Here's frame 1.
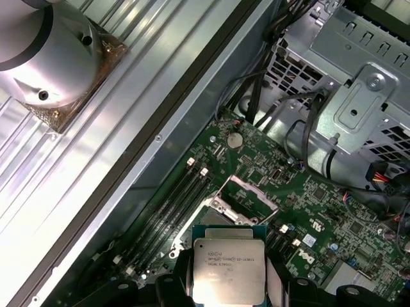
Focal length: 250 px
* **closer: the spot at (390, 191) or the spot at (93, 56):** The spot at (390, 191)
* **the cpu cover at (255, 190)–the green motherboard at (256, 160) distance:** 1.5 inches
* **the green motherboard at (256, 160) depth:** 12.6 inches
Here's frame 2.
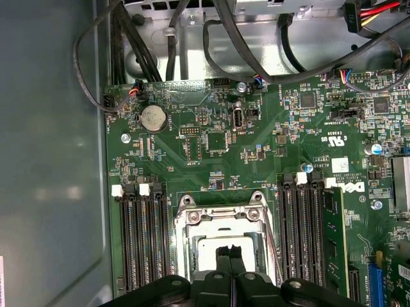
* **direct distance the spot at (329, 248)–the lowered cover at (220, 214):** 3.3 inches
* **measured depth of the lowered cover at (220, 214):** 7.6 inches
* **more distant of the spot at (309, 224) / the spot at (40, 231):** The spot at (309, 224)
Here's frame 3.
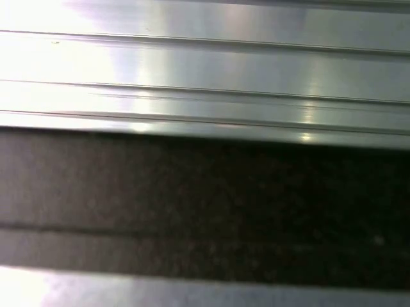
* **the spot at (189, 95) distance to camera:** 8.2 inches
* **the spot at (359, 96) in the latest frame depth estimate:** 8.1 inches
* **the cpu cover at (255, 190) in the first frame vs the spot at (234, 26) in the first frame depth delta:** 5.3 inches
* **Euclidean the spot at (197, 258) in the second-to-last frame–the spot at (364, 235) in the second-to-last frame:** 5.2 inches
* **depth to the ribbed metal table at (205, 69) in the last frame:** 8.0 inches
